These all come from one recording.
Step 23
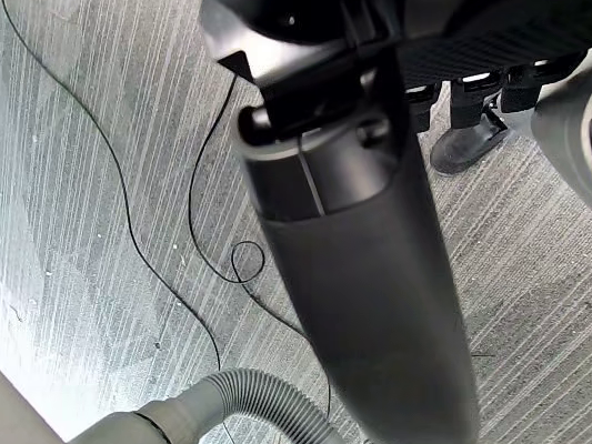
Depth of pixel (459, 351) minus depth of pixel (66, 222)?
roughly -90.1 centimetres
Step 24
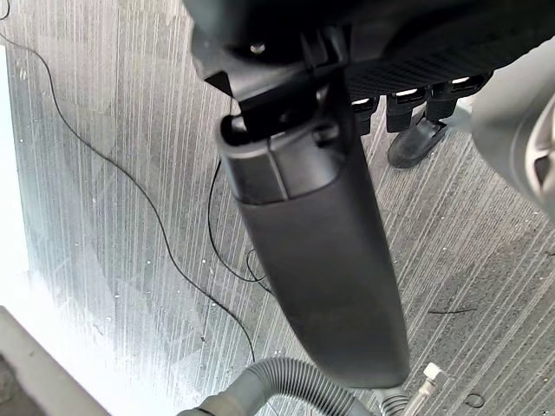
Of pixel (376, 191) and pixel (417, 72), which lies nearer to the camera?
pixel (417, 72)
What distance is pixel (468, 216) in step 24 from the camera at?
roughly 58.7 centimetres
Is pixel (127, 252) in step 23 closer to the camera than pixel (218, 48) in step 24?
nope
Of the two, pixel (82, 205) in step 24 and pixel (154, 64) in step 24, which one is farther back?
pixel (82, 205) in step 24
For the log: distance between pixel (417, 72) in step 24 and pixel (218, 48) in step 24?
roughly 4.7 centimetres
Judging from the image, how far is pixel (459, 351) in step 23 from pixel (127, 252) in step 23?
roughly 97.7 centimetres
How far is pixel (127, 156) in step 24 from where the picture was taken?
roughly 82.8 centimetres
